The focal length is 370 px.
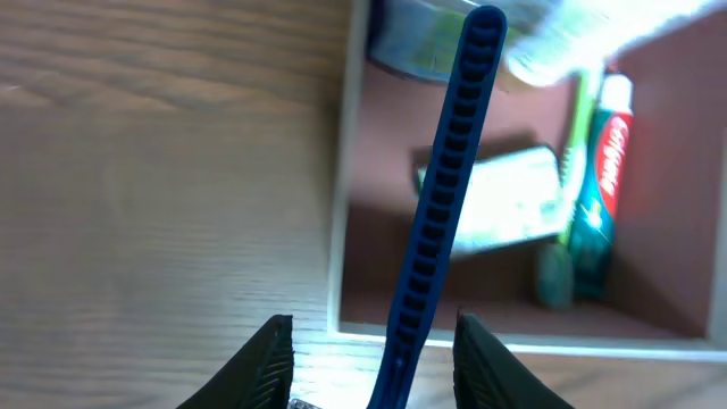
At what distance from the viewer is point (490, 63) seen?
0.243ft

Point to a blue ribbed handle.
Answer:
(442, 194)

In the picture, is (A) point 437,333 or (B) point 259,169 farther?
(B) point 259,169

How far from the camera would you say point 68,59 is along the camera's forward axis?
22.2 cm

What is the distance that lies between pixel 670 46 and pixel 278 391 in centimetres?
27.6

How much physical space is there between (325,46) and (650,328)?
25.4 centimetres

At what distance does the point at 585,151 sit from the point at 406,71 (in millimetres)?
131

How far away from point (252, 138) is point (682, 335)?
0.27 m

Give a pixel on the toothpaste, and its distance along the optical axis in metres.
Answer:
(609, 170), 0.238 metres

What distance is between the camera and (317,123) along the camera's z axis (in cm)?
23.8

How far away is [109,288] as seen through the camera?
0.23 metres

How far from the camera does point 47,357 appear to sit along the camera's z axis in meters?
0.22

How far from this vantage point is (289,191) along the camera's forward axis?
9.34 inches

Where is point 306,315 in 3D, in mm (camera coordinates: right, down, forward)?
(-40, 71, 240)

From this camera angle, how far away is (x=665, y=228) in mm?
210

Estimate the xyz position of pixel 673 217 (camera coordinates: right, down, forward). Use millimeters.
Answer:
(172, 7, 205)

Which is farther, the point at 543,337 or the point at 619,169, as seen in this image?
the point at 619,169

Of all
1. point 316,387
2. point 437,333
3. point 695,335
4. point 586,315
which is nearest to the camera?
point 437,333

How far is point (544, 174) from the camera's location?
224mm
